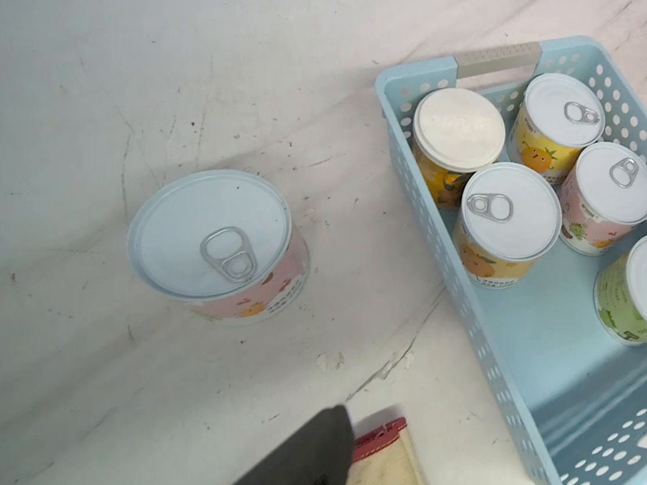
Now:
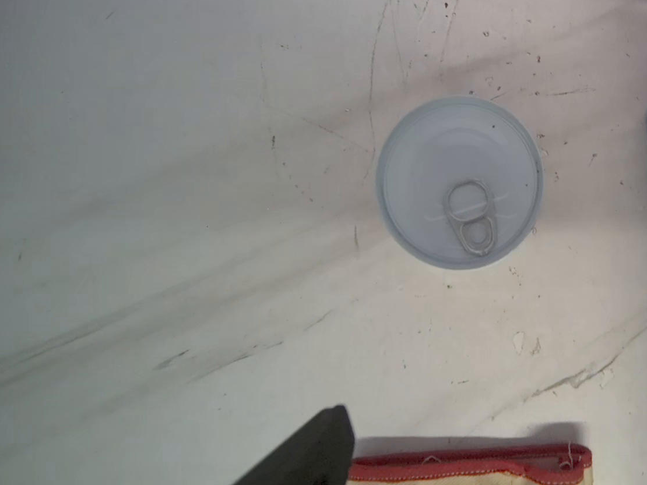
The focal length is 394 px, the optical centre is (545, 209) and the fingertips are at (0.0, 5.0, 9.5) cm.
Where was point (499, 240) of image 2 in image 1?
[260, 265]
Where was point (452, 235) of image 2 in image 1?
[214, 273]
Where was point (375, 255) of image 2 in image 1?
[156, 341]
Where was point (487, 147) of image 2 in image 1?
[234, 202]
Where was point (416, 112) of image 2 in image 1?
[158, 195]
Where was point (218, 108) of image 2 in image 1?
out of view
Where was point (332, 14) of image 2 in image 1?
[70, 154]
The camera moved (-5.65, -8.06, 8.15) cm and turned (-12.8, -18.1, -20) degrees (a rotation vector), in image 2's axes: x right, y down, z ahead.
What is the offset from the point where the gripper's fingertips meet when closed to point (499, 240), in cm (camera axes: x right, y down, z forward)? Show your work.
Same point in image 1: (260, 265)
Lens distortion: small
Without the rotation = (260, 265) rotated by (12.8, 18.1, 20) degrees = (426, 108)
Disparity in y = 108 − 240 = -132 px
Pixels from centre = 108 − 209 = -101 px
Depth = (focal length × move down − pixels from centre × move ahead) ÷ disparity = (394 × (-8.06) − (-101) × 8.15) ÷ (-132) = (-3175.64 − (-823.15)) ÷ (-132) = -2352.49 ÷ (-132) = 17.8 cm
Right of the camera = (x − centre x) × depth ÷ focal length = (499 − 545) × 17.8 ÷ 394 = -2.1 cm
Down from the camera = (y − centre y) × depth ÷ focal length = (240 − 209) × 17.8 ÷ 394 = 1.4 cm
Offset = (right, down, depth) − fingertips = (-2.1, 1.4, 17.8) − (0.0, 5.0, 9.5) = (-2.1, -3.6, 8.3) cm
Would the fingertips close on that exact spot? no
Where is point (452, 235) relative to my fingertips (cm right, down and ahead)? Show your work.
Same point in image 1: (214, 273)
Lens distortion: small
Without the rotation = (214, 273) rotated by (12.8, 18.1, 20) degrees = (394, 103)
Disparity in y = 103 − 235 = -132 px
Pixels from centre = 103 − 209 = -106 px
Depth = (focal length × move down − pixels from centre × move ahead) ÷ disparity = (394 × (-8.06) − (-106) × 8.15) ÷ (-132) = (-3175.64 − (-863.9)) ÷ (-132) = -2311.74 ÷ (-132) = 17.5 cm
Right of the camera = (x − centre x) × depth ÷ focal length = (452 − 545) × 17.5 ÷ 394 = -4.1 cm
Down from the camera = (y − centre y) × depth ÷ focal length = (235 − 209) × 17.5 ÷ 394 = 1.2 cm
Offset = (right, down, depth) − fingertips = (-4.1, 1.2, 17.5) − (0.0, 5.0, 9.5) = (-4.1, -3.8, 8.0) cm
Would the fingertips close on that exact spot? no
